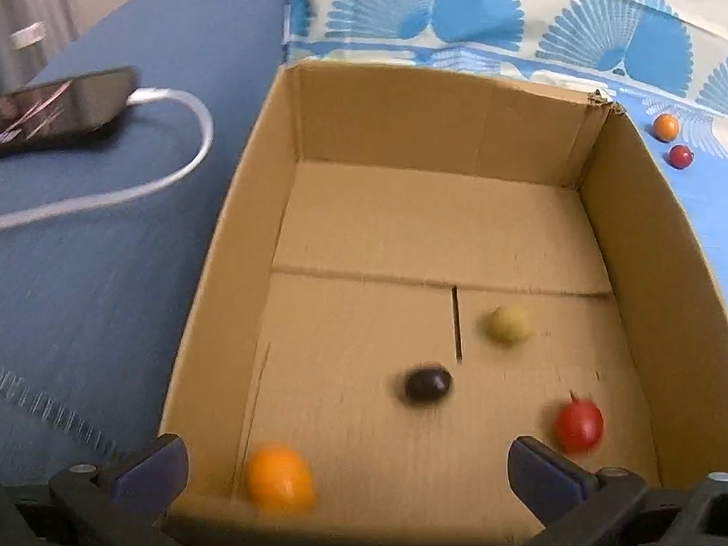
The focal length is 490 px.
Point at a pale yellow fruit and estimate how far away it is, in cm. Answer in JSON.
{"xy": [509, 326], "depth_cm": 32.3}
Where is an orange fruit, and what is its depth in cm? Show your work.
Pixel: (279, 478)
Endpoints: (245, 483), (312, 474)
Apparent span = sqrt((312 - 245)^2 + (483 - 474)^2) = 68 px
True span ≈ 3.5 cm
Distance = focal length * true span / apparent span = 490 * 3.5 / 68 = 25.2 cm
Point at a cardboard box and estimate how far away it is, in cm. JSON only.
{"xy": [689, 276], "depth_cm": 25.2}
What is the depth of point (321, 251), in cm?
36.6
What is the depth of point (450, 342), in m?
0.33
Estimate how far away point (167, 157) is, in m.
0.26
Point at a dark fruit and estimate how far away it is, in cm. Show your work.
Pixel: (428, 386)
Endpoints: (405, 384), (452, 384)
Apparent span = 452 - 405 = 47 px
True span ≈ 2.8 cm
Distance = focal length * true span / apparent span = 490 * 2.8 / 47 = 29.2 cm
